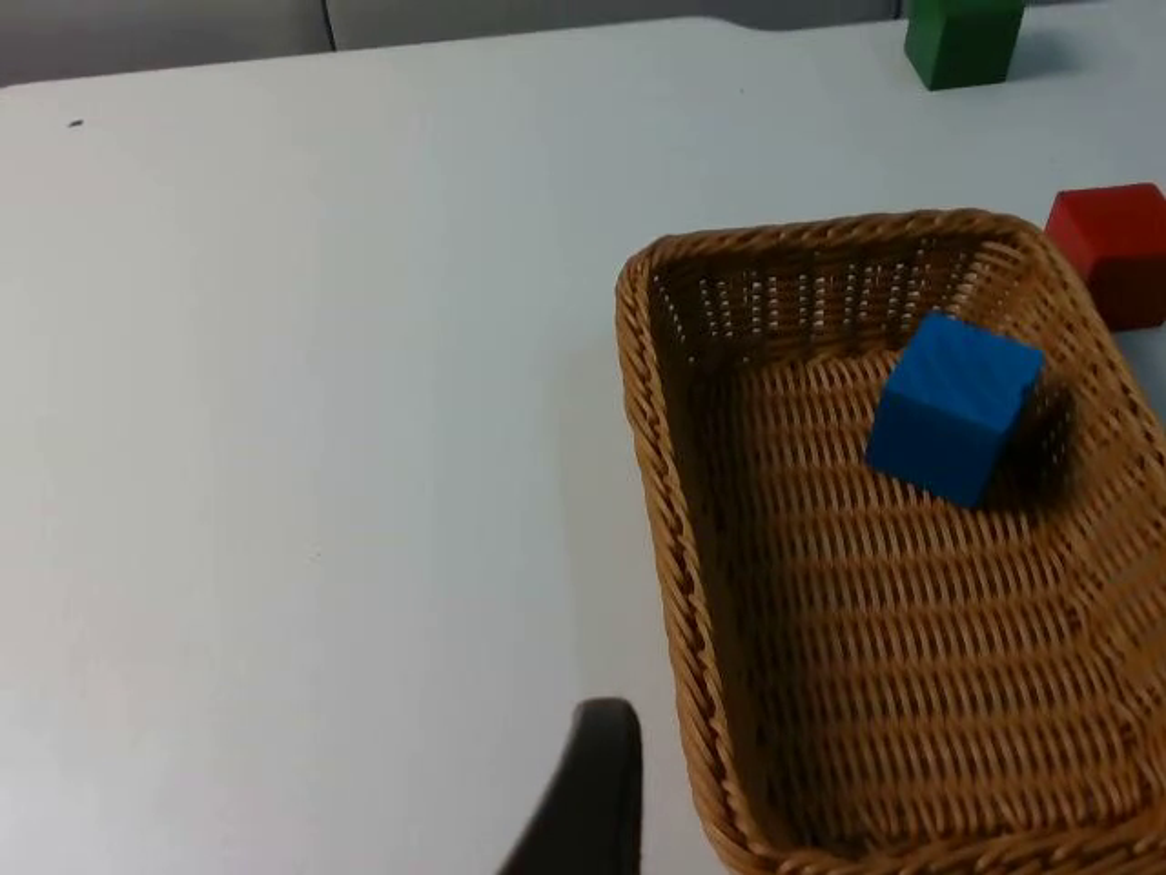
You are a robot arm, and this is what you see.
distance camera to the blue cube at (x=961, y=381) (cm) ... 44.7
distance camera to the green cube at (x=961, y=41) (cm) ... 66.7
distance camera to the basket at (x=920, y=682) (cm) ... 42.5
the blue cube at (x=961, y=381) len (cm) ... 7.0
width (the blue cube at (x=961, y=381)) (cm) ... 5.0
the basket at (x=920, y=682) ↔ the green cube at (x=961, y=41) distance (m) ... 0.421
